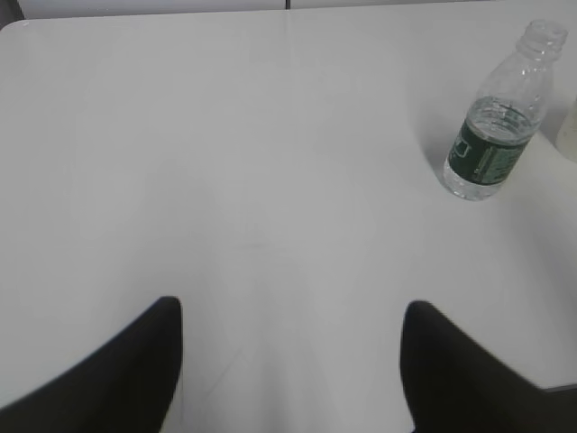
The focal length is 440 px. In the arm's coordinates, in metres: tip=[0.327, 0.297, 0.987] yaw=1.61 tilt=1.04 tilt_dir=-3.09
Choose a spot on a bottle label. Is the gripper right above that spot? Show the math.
Bottle label: pixel (481, 161)
Spot straight below the gripper: below the picture
Gap right in the picture ~ 0.166 m
Gap up in the picture ~ 0.230 m
Picture right, in the arm's axes = (cos(yaw), sin(yaw)) = (cos(1.61), sin(1.61)) = (-0.039, 0.999)
Picture up, in the arm's axes = (-sin(yaw), cos(yaw)) = (-0.999, -0.039)
Move = gap right * picture right + gap up * picture up = 0.166 * (-0.039, 0.999) + 0.230 * (-0.999, -0.039) = (-0.236, 0.157) m
New position = tip + move = (0.327, 0.297) + (-0.236, 0.157) = (0.091, 0.454) m
Length of the move = sqrt((-0.236)**2 + 0.157**2) = 0.283 m
Lined up (within 0.02 m)? 0.283 >= 0.02, so no
